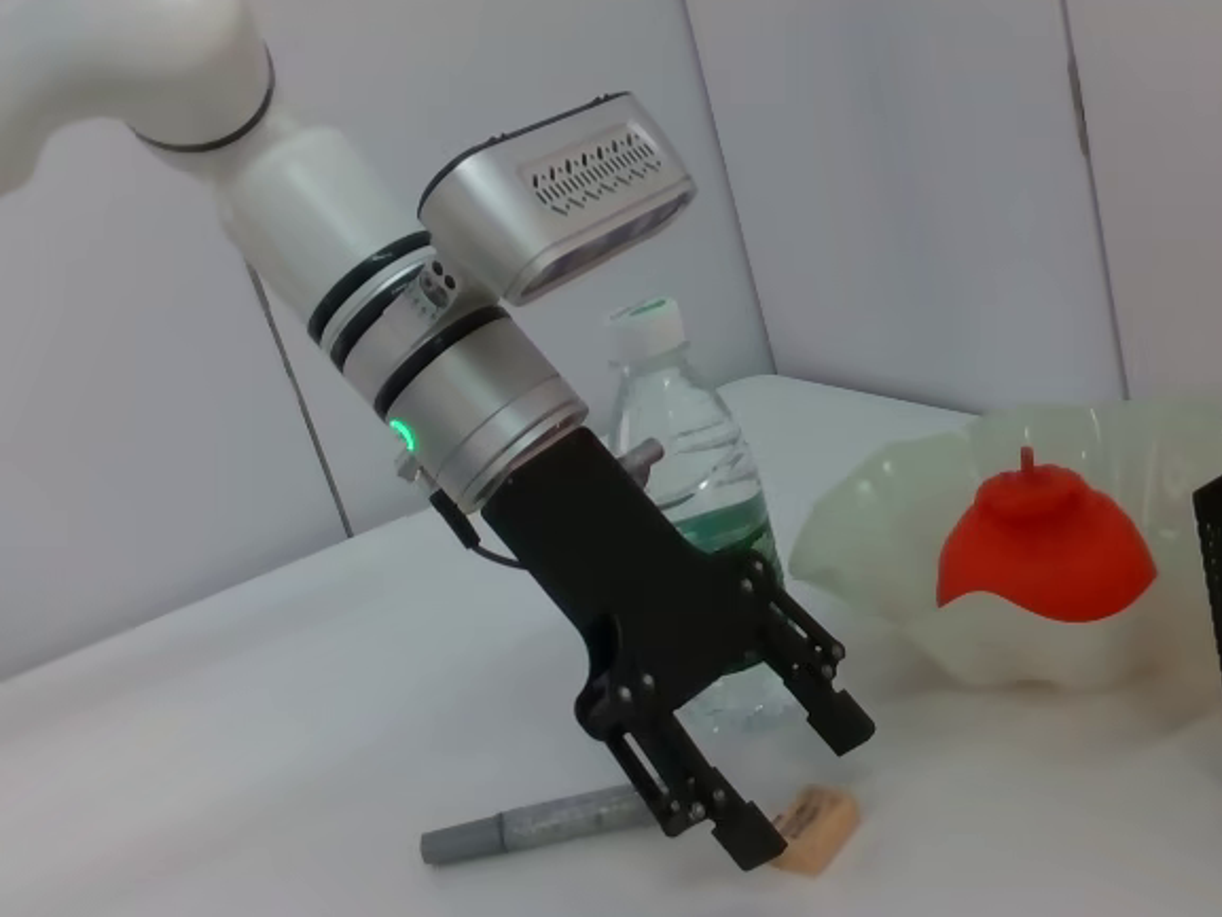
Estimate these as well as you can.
<question>Robot gripper fingers open to 4 centimeters: is the small beige eraser narrow enough to fit between them?
(1) Yes (2) No</question>
<answer>(1) Yes</answer>
<question>If the bottle at 704,483 had to go to where the small beige eraser at 820,820 is, what would the move be in the camera's left/right, up/down and forward/back directions?
(1) 3.9 centimeters right, 11.2 centimeters up and 6.2 centimeters back (2) 3.9 centimeters right, 11.2 centimeters down and 6.2 centimeters back (3) 3.9 centimeters left, 11.2 centimeters down and 6.2 centimeters back (4) 3.9 centimeters left, 11.2 centimeters up and 6.2 centimeters back</question>
<answer>(2) 3.9 centimeters right, 11.2 centimeters down and 6.2 centimeters back</answer>
